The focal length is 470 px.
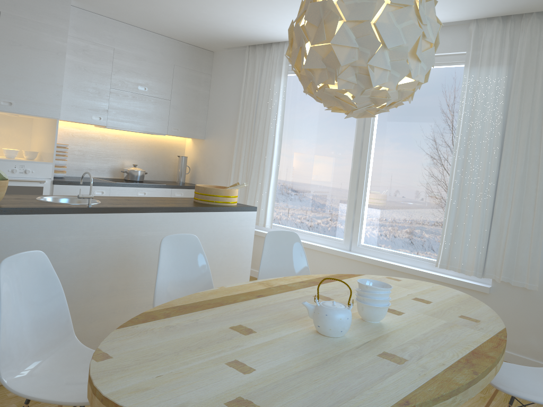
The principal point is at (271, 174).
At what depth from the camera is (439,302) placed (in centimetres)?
242

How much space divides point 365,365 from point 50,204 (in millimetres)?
2175

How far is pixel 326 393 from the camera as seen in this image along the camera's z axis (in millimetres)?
1316

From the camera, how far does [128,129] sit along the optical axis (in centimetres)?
534

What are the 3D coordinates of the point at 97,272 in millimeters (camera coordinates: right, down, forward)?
(-1121, 632, 3020)

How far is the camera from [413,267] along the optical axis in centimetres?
421

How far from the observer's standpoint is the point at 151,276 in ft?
11.0

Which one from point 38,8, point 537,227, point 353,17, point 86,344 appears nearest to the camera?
point 353,17

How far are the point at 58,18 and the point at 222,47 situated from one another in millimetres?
1986

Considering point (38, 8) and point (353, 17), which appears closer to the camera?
point (353, 17)

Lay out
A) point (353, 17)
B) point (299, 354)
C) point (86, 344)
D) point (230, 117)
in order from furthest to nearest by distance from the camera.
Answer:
1. point (230, 117)
2. point (86, 344)
3. point (353, 17)
4. point (299, 354)

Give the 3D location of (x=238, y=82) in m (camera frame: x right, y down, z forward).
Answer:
(-0.41, -1.13, 5.81)

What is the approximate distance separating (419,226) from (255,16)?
248 centimetres

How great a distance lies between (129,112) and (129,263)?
8.43 ft

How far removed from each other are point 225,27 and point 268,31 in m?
0.46

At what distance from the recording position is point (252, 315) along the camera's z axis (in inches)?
75.2

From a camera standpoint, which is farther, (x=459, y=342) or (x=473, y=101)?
(x=473, y=101)

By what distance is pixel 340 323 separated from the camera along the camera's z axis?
5.68 ft

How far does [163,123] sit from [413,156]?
117 inches

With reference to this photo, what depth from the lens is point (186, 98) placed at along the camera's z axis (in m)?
5.89

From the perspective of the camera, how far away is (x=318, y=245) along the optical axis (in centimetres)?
489

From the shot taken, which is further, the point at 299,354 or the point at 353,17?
the point at 353,17

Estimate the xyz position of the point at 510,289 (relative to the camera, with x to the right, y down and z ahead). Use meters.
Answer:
(1.87, 0.90, 3.67)
